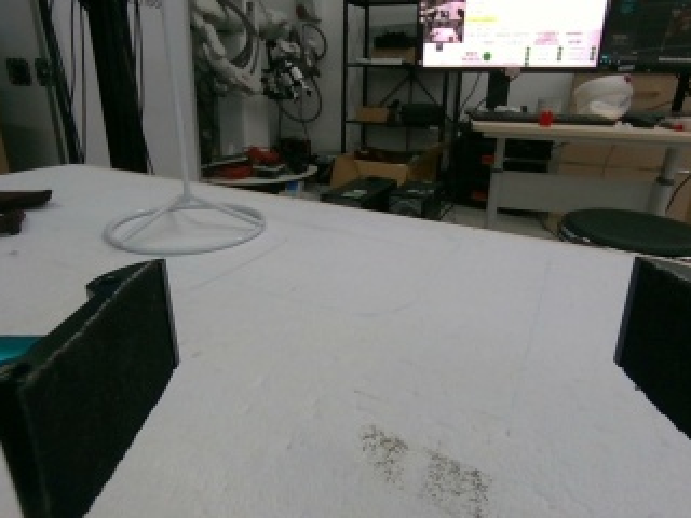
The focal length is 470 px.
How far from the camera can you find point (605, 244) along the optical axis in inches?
40.03

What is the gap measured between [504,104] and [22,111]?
1711 millimetres

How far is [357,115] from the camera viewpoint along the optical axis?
2.935 m

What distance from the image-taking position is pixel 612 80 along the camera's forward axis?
1580 mm

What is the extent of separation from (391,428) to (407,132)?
118.48 inches

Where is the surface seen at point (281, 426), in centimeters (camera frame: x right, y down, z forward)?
(-2.6, 6.8, 19.0)

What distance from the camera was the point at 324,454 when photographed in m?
0.177

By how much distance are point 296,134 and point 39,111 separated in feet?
6.244

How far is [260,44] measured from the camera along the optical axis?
2675mm

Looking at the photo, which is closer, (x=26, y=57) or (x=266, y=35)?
(x=26, y=57)

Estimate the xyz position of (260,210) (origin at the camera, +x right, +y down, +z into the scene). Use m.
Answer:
(-0.088, -0.051, 0.488)

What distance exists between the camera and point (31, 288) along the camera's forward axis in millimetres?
304

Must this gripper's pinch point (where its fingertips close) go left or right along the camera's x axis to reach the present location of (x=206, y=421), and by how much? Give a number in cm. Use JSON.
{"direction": "left", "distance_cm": 6.6}

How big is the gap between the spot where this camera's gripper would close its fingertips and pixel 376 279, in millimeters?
217

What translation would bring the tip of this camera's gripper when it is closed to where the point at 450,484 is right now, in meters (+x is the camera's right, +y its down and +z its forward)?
(0.028, 0.073, 0.052)

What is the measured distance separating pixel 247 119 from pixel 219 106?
0.592ft

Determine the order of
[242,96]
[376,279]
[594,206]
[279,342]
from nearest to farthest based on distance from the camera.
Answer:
[279,342]
[376,279]
[594,206]
[242,96]

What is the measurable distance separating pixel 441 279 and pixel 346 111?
2850 millimetres

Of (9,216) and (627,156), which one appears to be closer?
(9,216)

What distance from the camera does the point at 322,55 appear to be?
3028 millimetres

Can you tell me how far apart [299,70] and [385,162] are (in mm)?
810

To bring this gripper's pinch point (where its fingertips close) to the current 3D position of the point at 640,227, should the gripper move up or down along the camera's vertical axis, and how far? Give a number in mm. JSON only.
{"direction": "up", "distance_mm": 79}

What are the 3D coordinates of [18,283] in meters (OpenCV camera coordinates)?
(-0.218, 0.017, 0.311)

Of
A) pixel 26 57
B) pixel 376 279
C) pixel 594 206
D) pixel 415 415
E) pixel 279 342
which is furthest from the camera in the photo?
pixel 594 206

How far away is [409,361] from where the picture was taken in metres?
0.235

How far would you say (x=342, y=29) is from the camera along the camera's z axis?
9.739 feet
